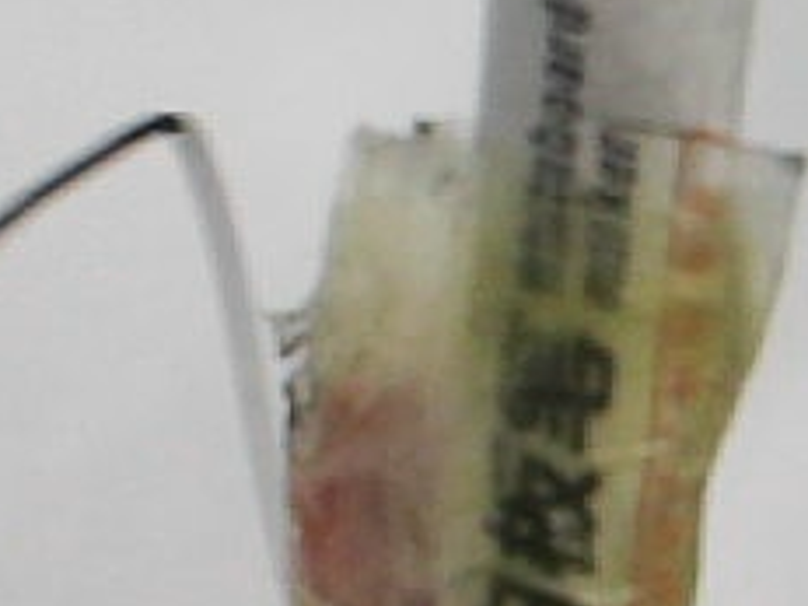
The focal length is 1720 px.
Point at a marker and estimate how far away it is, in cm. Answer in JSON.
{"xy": [624, 253], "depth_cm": 9.7}
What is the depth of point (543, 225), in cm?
9.8
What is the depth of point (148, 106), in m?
0.252
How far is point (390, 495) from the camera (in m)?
0.107
